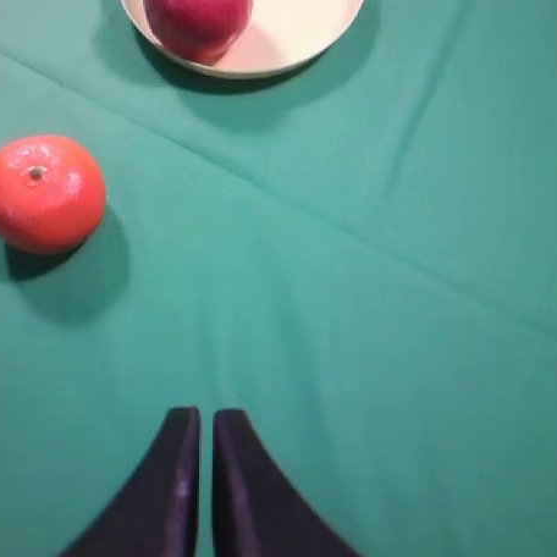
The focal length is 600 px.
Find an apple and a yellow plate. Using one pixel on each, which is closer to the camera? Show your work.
Apple: pixel (196, 29), depth ~ 39.4 cm
Yellow plate: pixel (288, 31), depth ~ 44.6 cm
Comparison: 39.4 < 44.6
Closer to the camera: apple
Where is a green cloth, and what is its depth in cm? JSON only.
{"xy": [342, 251], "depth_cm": 39.8}
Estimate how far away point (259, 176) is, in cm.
41.5
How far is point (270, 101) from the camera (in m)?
0.433
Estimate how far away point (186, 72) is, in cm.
44.1
